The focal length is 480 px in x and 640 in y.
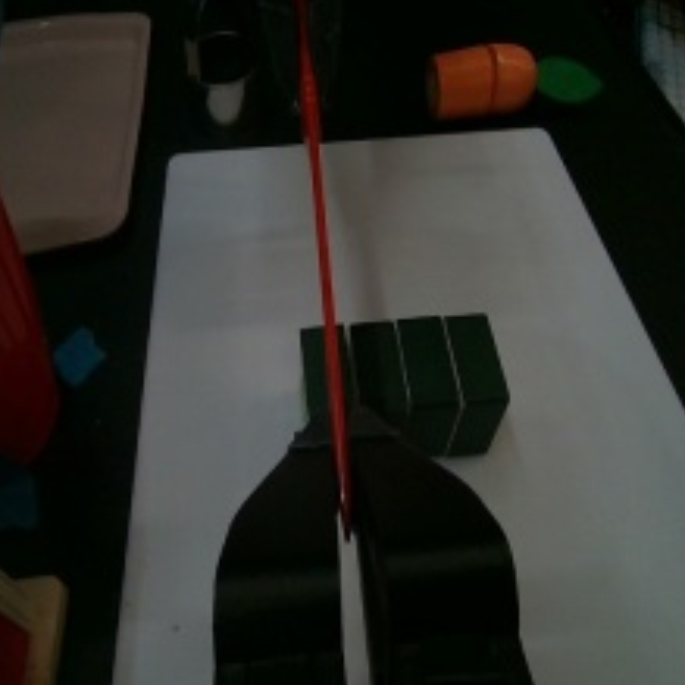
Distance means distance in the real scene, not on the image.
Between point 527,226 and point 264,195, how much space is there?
0.579 ft

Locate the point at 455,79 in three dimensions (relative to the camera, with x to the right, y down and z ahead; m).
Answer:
(0.082, -0.144, 0.354)

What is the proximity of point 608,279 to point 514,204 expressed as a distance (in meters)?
0.070

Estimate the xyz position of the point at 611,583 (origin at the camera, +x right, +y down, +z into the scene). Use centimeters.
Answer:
(11.3, 7.6, 20.5)

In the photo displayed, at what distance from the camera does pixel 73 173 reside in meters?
0.335

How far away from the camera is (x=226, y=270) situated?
0.298 m

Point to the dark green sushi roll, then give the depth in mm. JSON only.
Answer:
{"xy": [405, 383], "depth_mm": 205}

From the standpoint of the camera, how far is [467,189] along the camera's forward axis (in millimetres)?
337

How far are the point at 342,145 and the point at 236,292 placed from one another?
130mm

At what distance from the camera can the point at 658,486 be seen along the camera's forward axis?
22.7cm

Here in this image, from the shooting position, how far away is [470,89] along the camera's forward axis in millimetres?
358

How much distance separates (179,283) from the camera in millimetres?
293

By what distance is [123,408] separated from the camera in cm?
24.6

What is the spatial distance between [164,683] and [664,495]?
22.7cm

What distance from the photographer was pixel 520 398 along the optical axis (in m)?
0.251

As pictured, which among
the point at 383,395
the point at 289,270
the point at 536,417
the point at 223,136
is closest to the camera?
the point at 383,395

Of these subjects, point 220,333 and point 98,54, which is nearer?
point 220,333

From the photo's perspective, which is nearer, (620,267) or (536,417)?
(536,417)
